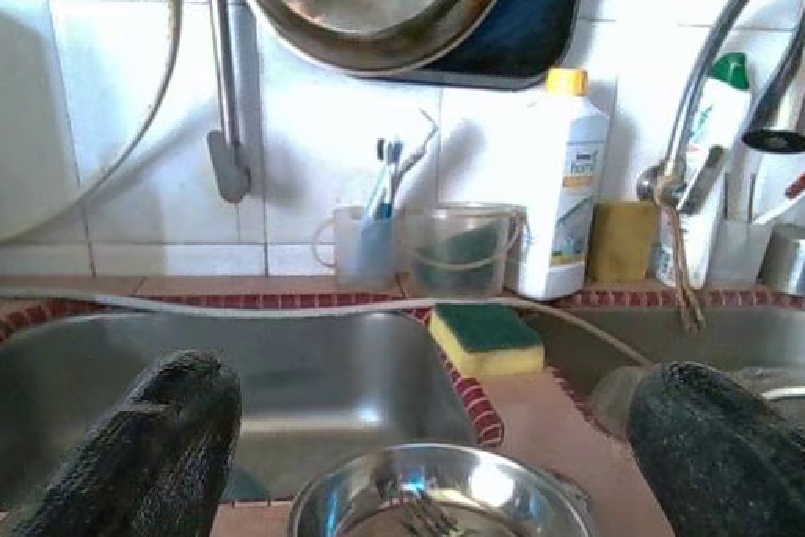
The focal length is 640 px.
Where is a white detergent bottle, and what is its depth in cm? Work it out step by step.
Pixel: (562, 134)
Edge pixels: (534, 299), (572, 69)
Apparent size = sqrt((572 - 534)**2 + (299 - 69)**2) = 233 px
Physical size ~ 22.1 cm
Depth = focal length * physical size / apparent size = 640 * 22.1 / 233 = 60.7 cm
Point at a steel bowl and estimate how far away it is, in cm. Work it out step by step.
Pixel: (352, 21)
Edge pixels: (269, 22), (479, 22)
Apparent size = 479 - 269 = 210 px
Physical size ~ 19.4 cm
Depth = focal length * physical size / apparent size = 640 * 19.4 / 210 = 59.1 cm
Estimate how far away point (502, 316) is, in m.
0.545
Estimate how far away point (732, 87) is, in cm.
63.2
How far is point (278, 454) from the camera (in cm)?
64.7
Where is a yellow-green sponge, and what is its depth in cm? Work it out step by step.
Pixel: (485, 339)
Edge pixels: (437, 340), (540, 340)
Apparent size = 540 - 437 = 103 px
Physical size ~ 8.5 cm
Depth = focal length * physical size / apparent size = 640 * 8.5 / 103 = 52.8 cm
